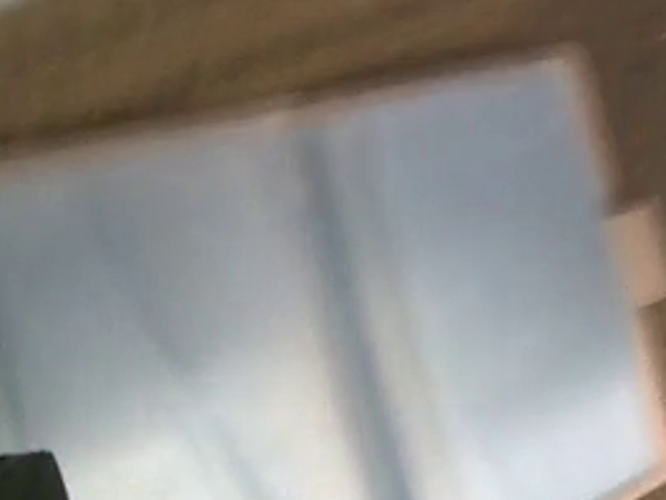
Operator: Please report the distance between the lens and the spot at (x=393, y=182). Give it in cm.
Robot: 19.8 cm.
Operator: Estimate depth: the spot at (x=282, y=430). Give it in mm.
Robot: 186 mm.
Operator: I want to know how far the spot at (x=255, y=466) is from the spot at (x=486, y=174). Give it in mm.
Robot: 75 mm.
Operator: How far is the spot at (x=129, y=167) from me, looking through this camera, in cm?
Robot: 18.2 cm.
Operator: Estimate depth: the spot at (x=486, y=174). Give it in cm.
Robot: 20.7 cm.
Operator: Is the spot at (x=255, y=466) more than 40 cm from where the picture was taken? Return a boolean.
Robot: False
